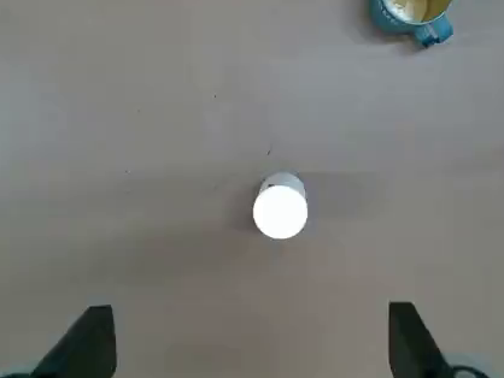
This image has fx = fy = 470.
- Does the lid measure less than 3 centimeters from side to side? Return a boolean.
= false
- I'd like the distance from the camera to the lid. [centimetres]
= 49.3
